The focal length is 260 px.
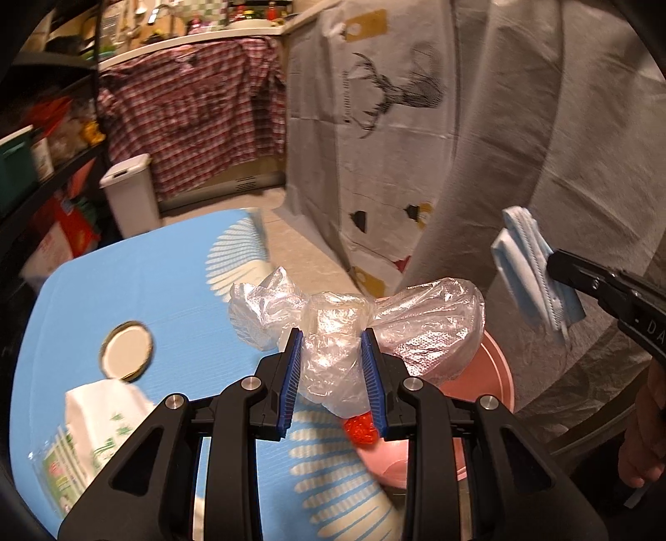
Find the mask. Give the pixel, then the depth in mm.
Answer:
(532,271), 128 mm

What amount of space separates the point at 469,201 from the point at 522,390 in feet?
0.952

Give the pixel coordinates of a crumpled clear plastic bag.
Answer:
(333, 328)

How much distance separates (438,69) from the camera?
11.01 inches

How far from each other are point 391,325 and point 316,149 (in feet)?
2.484

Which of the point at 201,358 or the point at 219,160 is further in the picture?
the point at 219,160

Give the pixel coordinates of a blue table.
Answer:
(124, 291)

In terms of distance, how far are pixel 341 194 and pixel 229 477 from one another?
645 millimetres

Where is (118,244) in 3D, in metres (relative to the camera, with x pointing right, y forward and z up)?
(-0.392, 0.345, 0.049)

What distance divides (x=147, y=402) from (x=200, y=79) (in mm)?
1108

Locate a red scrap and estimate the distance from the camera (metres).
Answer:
(361,428), 0.390 metres

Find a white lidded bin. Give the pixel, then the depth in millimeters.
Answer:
(128,195), 680 millimeters

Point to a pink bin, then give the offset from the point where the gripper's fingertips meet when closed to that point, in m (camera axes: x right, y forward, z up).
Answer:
[491, 374], offset (0.209, 0.141, -0.102)

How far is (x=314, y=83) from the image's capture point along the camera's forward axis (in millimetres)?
613

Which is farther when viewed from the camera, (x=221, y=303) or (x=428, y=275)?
(x=428, y=275)

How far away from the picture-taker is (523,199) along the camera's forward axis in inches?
10.24

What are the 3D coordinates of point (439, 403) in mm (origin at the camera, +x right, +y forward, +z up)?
(32, 65, -40)

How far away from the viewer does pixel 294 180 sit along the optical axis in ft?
3.271

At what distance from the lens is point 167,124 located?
2.483ft

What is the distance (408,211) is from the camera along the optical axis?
47.6 cm

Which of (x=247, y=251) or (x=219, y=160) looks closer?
(x=247, y=251)

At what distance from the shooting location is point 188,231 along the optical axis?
38.1cm

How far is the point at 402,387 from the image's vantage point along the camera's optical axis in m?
0.074
